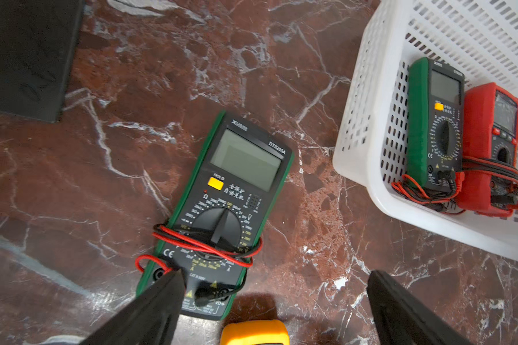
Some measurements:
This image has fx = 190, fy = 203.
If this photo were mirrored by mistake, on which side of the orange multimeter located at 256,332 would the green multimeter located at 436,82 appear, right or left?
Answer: Left
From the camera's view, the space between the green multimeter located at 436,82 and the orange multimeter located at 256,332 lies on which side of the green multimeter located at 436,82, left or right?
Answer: Left
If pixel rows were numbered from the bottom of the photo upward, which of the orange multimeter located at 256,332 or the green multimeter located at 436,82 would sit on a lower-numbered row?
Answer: The orange multimeter
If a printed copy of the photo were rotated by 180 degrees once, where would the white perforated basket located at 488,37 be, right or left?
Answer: Left
